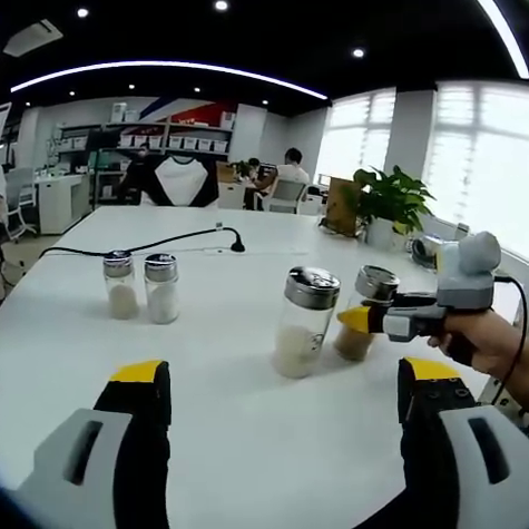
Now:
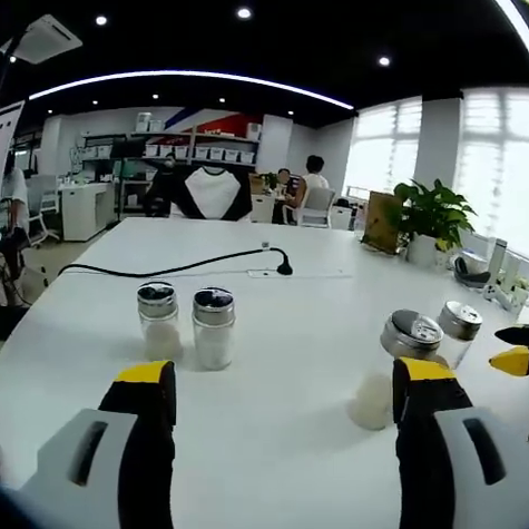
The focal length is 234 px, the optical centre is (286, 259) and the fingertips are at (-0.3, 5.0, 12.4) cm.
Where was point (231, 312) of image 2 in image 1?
[173, 270]
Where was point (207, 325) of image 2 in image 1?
[155, 282]
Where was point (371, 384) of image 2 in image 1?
[285, 335]
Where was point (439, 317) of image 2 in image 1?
[356, 279]
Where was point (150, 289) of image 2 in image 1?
[113, 254]
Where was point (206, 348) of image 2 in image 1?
[156, 304]
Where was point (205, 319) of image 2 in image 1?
[153, 276]
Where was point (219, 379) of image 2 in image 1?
[166, 330]
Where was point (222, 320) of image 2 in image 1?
[166, 276]
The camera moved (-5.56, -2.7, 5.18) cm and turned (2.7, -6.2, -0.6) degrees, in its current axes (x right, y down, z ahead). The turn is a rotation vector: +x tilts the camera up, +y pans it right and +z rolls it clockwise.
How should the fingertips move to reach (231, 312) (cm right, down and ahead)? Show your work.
Same point in image 1: (173, 270)
Lens distortion: small
With the camera's turn undone = (173, 270) rotated by (-2.7, 6.2, 0.6) degrees = (202, 279)
Shift in y = 279 − 312 = -33 px
Pixels from centre = 279 − 259 = 20 px
Depth = (focal length × move down − pixels from centre × move ahead) ÷ shift = (234 × (-2.7) − 20 × 5.18) ÷ (-33) = (-631.8 − 103.6) ÷ (-33) = -735.4 ÷ (-33) = 22.3 cm
Right of the camera ≈ -5.5 cm
Down from the camera ≈ 5.2 cm
From the fingertips = (right, down, depth) − fingertips = (-5.5, 5.2, 22.3) − (-0.3, 5.0, 12.4) = (-5.2, 0.2, 9.9) cm
Between the fingers? no
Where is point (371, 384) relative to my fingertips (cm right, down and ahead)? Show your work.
Same point in image 1: (285, 335)
Lens distortion: too large to triangulate
Depth by eye ≈ 17.8 cm
Right of the camera ≈ 7.6 cm
Down from the camera ≈ 11.2 cm
From the fingertips = (right, down, depth) − fingertips = (7.6, 11.2, 17.8) − (-0.3, 5.0, 12.4) = (7.9, 6.2, 5.4) cm
Between the fingers? no
